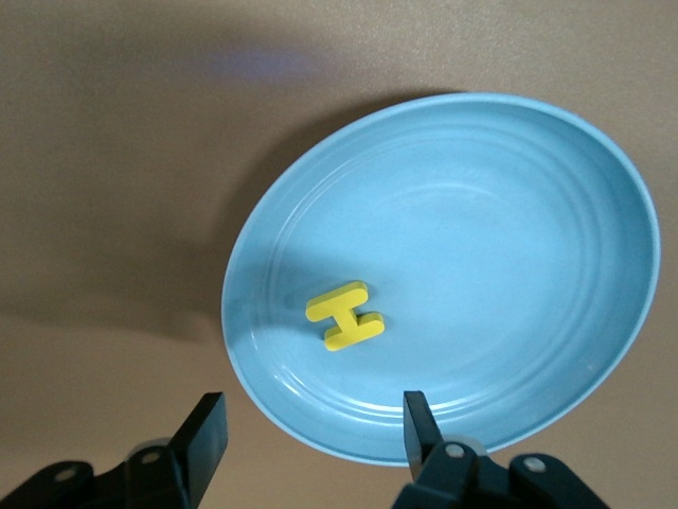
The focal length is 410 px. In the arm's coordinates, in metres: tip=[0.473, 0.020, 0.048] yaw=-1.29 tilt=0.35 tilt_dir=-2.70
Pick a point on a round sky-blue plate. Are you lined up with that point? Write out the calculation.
Round sky-blue plate: pixel (510, 244)
Going straight down, the gripper lands at: (313, 334)
Offset right in the picture: about 0.094 m
Offset up in the picture: about 0.045 m
Picture right, in the arm's axes = (cos(yaw), sin(yaw)) = (cos(-1.29), sin(-1.29)) = (0.277, -0.961)
Picture up, in the arm's axes = (-sin(yaw), cos(yaw)) = (0.961, 0.277)
Move = offset right * picture right + offset up * picture up = 0.094 * (0.277, -0.961) + 0.045 * (0.961, 0.277) = (0.069, -0.078) m
Goal = tip + move = (0.473, 0.020) + (0.069, -0.078) = (0.542, -0.058) m
Length of the move = sqrt(0.069^2 + (-0.078)^2) = 0.104 m
Lined up (within 0.02 m)? 0.104 >= 0.02, so no
